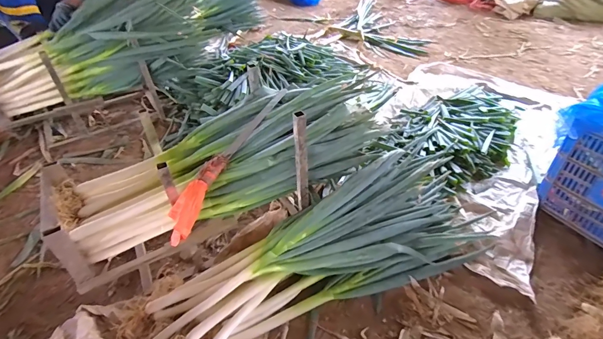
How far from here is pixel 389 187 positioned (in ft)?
3.286

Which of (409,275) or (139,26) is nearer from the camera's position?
(409,275)

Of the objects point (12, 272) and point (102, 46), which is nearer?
point (12, 272)

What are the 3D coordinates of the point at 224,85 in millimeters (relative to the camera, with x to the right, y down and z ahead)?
(-386, -421, 1654)

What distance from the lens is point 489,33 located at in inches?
92.78

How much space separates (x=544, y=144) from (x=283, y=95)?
122.7 centimetres

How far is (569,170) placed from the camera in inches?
42.68

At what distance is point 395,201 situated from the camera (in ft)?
3.245

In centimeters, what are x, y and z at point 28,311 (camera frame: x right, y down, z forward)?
(-78.9, 41.1, 95.8)

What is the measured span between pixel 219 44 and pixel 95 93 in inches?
44.73

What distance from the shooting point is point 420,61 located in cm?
215.0

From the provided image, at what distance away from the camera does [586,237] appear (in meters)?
1.117

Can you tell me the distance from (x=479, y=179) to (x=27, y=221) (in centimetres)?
168.7

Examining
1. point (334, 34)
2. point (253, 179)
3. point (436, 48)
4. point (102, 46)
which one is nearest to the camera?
point (253, 179)

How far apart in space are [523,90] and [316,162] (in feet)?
5.095

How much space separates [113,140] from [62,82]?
306 mm

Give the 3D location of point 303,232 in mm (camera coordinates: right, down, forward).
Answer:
(6, 175, 920)

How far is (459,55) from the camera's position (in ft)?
7.240

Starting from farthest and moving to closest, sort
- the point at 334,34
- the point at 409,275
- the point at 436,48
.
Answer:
the point at 334,34, the point at 436,48, the point at 409,275

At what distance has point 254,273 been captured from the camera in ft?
2.877

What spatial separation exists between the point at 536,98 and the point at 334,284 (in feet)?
5.270

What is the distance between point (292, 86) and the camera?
115.9 cm

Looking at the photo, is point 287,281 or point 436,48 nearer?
point 287,281
